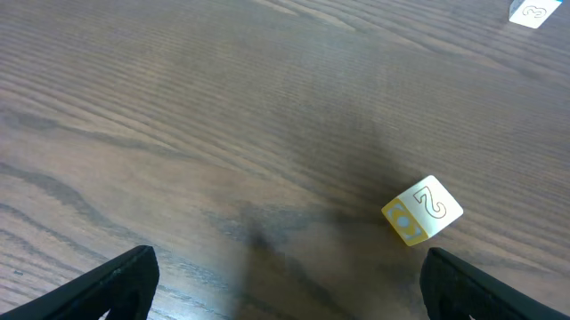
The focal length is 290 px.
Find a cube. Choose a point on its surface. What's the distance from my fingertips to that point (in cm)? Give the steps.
Where the fingertips would meet: pixel (284, 262), depth: about 9.5 cm
Cube: pixel (424, 209), depth: about 17.1 cm
Forward = object depth - fingertip depth = 17.1 - 9.5 = 7.6 cm
Right of the fingertips: about 8.3 cm
Down from the fingertips: about -0.4 cm
Total distance = sqrt(forward^2 + right^2 + down^2) = sqrt(7.6^2 + 8.3^2 + (-0.4)^2) = 11.3 cm
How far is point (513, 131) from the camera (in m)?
0.240
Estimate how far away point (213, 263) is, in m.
0.182
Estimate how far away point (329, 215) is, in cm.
20.0
